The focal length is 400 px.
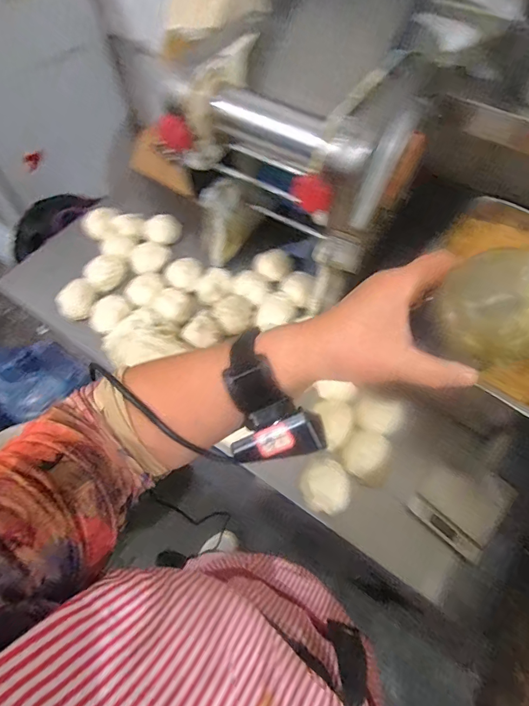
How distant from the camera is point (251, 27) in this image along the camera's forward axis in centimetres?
54.1

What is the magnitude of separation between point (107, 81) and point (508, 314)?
1706 mm

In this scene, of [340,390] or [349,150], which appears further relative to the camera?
[340,390]

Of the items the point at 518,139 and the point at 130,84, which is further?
the point at 130,84

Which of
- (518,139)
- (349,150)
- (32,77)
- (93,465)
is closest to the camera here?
(93,465)

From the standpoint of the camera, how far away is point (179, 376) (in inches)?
12.26

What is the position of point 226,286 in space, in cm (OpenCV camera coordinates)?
(-6.9, -12.1, 73.6)

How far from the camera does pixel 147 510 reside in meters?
1.261

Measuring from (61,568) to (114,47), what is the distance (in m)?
1.582

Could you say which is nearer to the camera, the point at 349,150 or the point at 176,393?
the point at 176,393

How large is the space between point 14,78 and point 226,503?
1484mm

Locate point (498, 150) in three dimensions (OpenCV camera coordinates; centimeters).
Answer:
(44.0, -38.1, 76.0)

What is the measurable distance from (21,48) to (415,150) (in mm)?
1297

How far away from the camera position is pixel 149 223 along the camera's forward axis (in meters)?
0.812

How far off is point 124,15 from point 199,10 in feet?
2.768

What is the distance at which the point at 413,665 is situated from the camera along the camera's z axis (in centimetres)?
114.1

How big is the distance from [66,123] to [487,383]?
5.304ft

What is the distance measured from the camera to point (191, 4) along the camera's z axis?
610 mm

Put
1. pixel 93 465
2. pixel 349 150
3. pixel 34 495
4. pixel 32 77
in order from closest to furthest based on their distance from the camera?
pixel 34 495 → pixel 93 465 → pixel 349 150 → pixel 32 77

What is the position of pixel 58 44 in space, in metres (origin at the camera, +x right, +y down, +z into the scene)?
(-0.638, -0.954, 1.248)

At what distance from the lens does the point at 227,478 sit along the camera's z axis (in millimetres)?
1347

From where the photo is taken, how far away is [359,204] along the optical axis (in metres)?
0.490

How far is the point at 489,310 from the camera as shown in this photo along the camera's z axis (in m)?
0.223
